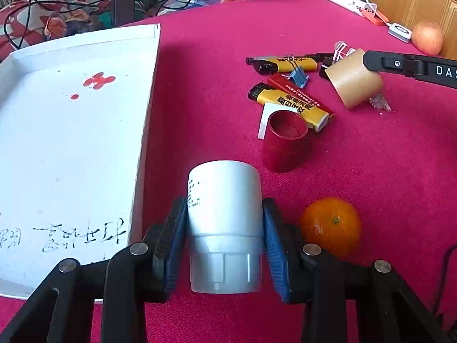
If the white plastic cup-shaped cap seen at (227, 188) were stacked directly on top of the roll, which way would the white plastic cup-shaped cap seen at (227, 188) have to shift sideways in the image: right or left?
right
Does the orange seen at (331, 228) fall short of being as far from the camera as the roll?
yes
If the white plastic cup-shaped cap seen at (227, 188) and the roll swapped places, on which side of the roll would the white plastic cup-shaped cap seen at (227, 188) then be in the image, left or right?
right
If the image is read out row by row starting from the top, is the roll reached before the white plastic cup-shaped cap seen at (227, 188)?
yes
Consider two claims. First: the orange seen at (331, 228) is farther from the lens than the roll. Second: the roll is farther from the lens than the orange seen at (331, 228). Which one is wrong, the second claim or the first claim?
the first claim
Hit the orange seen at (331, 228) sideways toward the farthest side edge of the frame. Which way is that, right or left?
left
